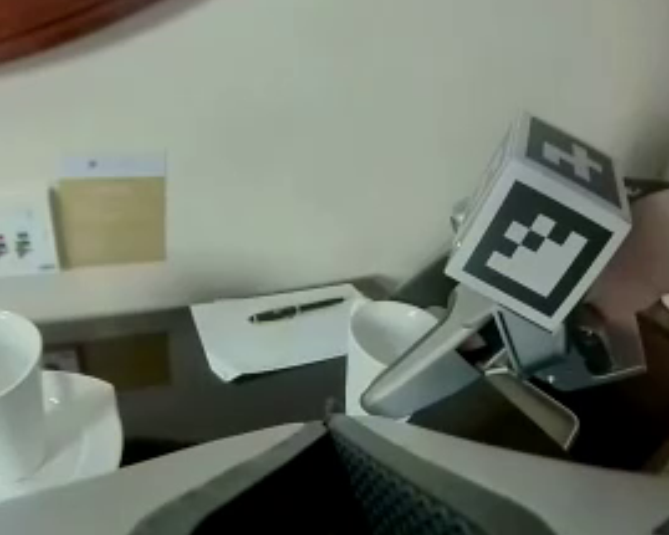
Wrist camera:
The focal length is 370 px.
Pixel (605, 33) or pixel (272, 3), farther from camera? Reply in plain English.
Pixel (605, 33) is more distant.
For my depth test, please say which of pixel (511, 324) and the cup located at (394, 334) is the farther object. Reply in plain English.
The cup located at (394, 334) is the farther one.
i need the depth for pixel (212, 202)
Reply in plain English.
Depth: 37.6 cm.
Guess how far pixel (53, 75) is from the lens. Reply in plain English.
Around 24.3 cm.
